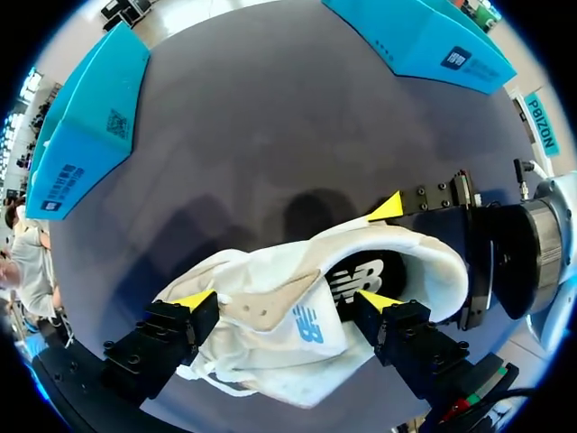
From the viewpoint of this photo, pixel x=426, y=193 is 122 mm away.
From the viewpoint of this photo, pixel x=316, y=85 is 190 mm away.
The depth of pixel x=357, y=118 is 186 mm.
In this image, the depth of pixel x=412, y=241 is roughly 91 mm.
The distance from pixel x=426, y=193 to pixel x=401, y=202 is 24 mm.
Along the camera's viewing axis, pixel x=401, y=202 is 133 mm out.
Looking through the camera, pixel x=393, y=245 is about 95 mm away.
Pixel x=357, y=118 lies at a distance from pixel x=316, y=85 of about 67 mm.
